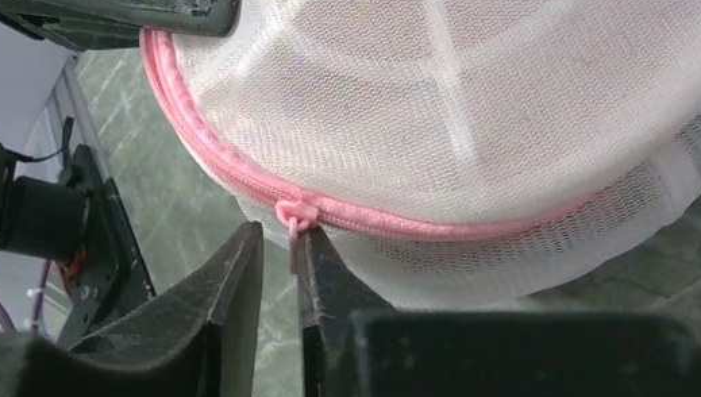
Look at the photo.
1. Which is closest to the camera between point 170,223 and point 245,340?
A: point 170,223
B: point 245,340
B
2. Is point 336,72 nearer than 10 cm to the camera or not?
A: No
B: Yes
A
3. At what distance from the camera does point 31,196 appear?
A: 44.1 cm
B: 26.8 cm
A
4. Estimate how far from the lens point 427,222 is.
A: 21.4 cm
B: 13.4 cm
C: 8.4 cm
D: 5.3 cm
B
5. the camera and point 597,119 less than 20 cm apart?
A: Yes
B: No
A
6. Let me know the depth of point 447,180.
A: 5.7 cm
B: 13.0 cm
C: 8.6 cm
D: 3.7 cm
B
